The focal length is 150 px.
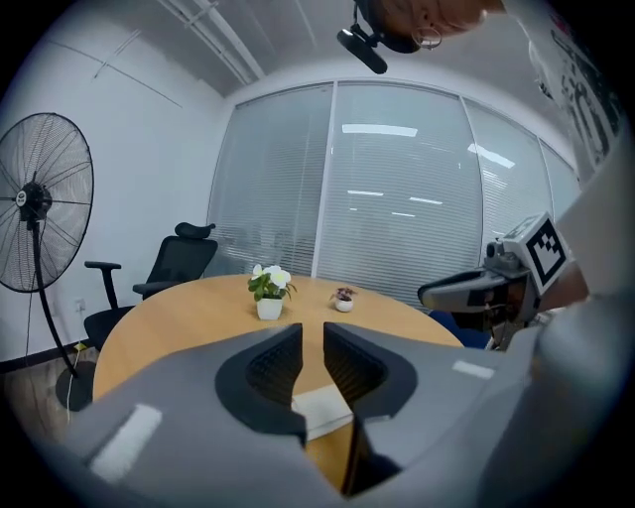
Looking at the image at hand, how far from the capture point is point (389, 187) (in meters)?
0.846

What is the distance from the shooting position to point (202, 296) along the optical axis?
44.3 centimetres

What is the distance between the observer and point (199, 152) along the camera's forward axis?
1.065 meters

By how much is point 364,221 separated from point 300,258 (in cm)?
48.8

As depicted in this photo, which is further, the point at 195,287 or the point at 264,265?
the point at 264,265

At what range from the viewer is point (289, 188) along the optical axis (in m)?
1.017

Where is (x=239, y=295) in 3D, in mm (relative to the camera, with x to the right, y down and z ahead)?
(-281, 163, 518)

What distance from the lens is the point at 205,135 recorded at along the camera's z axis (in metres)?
1.063

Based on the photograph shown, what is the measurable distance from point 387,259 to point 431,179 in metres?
0.612

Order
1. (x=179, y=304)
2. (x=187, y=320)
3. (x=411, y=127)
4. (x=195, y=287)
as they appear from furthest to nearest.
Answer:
(x=411, y=127) > (x=195, y=287) > (x=179, y=304) > (x=187, y=320)

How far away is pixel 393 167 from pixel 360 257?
633mm

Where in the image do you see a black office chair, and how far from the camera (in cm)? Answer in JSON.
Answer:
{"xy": [175, 262], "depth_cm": 83.7}

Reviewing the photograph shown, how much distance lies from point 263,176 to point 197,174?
2.327ft

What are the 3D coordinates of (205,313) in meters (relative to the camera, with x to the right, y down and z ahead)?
(-0.306, 0.173, 0.352)

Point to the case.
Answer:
(320, 409)

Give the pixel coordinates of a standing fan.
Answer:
(35, 198)

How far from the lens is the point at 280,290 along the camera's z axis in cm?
37.9

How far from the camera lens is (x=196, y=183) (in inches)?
43.96

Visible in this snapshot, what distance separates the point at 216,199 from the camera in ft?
3.928

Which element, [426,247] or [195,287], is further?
[426,247]
